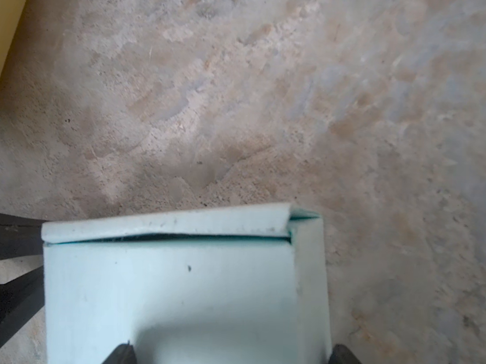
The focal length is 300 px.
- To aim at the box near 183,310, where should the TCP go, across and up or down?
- 0.4 inches left and 0.8 inches up
